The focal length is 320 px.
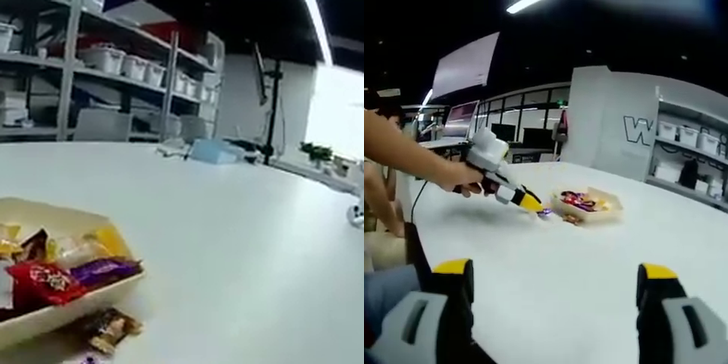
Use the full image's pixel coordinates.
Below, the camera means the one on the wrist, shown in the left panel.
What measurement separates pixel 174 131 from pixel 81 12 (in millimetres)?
1766

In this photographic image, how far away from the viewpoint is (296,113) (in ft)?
17.85

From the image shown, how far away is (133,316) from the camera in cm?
20.4

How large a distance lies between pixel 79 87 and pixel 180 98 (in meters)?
1.50

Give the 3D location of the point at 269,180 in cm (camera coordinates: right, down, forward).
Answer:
(32.8, -1.5, 116.4)

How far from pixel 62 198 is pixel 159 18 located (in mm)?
4230

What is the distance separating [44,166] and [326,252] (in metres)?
0.58

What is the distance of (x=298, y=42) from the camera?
4945mm

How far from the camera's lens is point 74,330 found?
170 mm

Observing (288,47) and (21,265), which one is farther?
(288,47)

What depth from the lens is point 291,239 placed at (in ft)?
1.58

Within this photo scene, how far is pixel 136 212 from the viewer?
44.9cm

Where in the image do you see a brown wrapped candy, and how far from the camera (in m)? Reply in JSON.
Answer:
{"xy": [105, 326], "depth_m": 0.169}

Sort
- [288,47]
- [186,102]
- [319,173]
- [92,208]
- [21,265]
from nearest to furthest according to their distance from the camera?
[21,265] < [92,208] < [319,173] < [186,102] < [288,47]

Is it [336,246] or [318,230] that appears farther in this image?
[318,230]

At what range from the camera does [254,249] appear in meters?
0.39

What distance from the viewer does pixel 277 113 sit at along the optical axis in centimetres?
543.5

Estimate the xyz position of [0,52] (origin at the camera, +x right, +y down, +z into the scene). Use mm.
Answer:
(-1103, -913, 1729)
